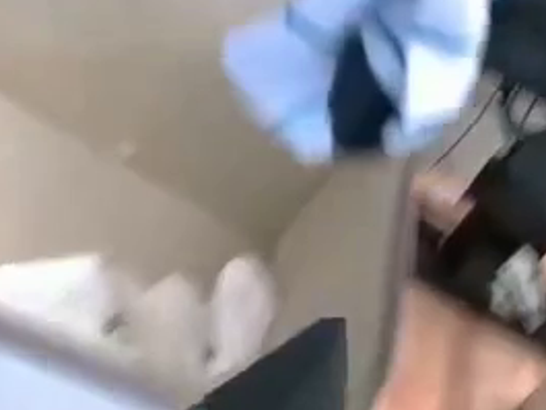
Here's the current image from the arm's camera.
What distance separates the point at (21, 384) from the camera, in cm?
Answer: about 21.1 cm
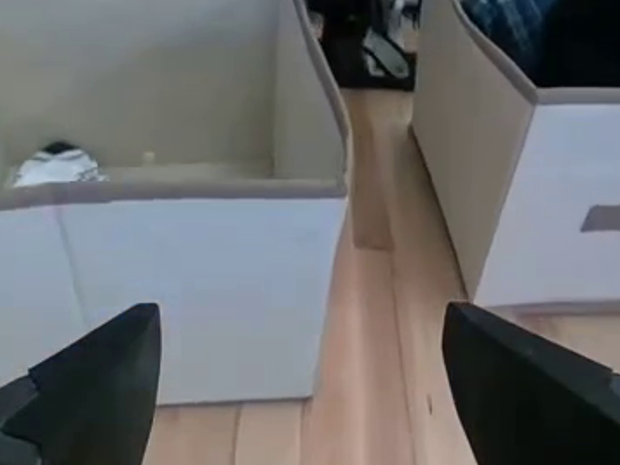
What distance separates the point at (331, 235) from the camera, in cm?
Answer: about 30.7 cm
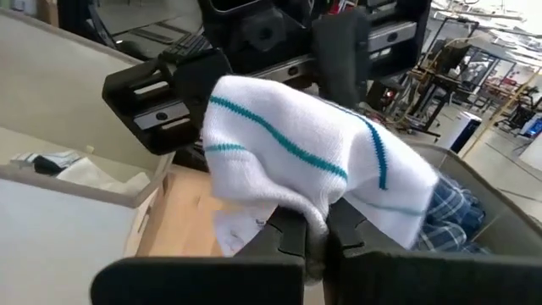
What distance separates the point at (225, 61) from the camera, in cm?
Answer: about 14.5 cm
